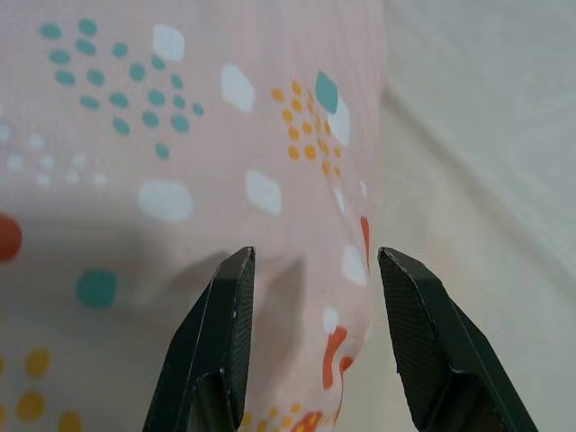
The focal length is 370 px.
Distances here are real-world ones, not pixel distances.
distance the point at (527, 304) to the point at (303, 242):
25.1 cm
distance the point at (193, 107) to the point at (334, 44):
10.3 cm
distance the point at (301, 262) to the point at (454, 346):
7.7 cm
the point at (334, 44) depth value:
19.0 cm
the point at (454, 346) observed depth:
7.2 cm
the point at (193, 107) depth:
12.2 cm
the point at (527, 304) camera range:
29.4 cm
